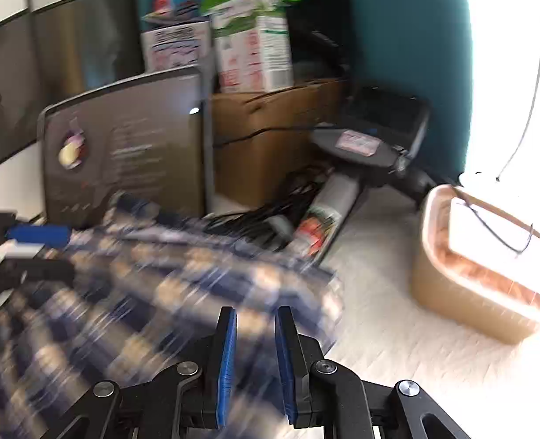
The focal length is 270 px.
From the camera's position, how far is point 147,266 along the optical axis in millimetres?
161

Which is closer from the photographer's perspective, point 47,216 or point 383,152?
point 383,152

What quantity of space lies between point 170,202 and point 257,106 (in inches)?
5.19

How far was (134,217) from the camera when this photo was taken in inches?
8.59

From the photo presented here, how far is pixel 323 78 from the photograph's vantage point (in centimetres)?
29.8

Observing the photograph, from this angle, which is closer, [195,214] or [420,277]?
[420,277]

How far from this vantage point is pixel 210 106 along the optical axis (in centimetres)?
25.8

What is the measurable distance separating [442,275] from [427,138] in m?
0.158

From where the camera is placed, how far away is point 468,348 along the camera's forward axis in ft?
0.537

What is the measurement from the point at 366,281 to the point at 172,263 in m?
0.167

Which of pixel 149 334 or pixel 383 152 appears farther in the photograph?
pixel 383 152

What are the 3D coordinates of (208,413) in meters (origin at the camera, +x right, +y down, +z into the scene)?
(-0.016, 0.051, 0.057)

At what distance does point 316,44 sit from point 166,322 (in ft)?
1.060

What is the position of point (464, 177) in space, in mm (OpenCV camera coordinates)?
(218, -53, 246)

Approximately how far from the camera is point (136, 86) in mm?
250

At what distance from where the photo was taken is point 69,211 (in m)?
0.276

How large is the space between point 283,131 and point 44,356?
0.919 feet

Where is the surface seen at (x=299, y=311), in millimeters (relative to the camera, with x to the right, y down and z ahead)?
(17, 50, 142)

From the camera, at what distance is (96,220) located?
0.277 metres

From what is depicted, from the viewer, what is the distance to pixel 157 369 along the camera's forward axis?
114 millimetres

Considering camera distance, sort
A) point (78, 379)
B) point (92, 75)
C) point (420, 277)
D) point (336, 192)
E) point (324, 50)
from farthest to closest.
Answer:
point (92, 75) > point (324, 50) > point (336, 192) > point (420, 277) > point (78, 379)

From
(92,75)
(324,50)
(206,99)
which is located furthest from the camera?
(92,75)

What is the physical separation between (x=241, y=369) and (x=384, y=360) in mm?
119
